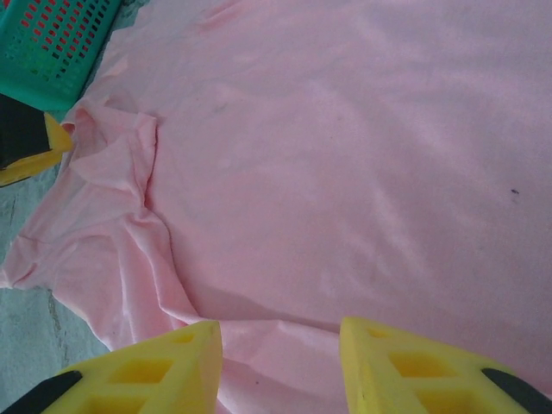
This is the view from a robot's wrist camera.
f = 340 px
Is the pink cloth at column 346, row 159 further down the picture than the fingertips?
no

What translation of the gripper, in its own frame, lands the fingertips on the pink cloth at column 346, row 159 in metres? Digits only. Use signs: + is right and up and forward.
+0.038, +0.016, +0.111

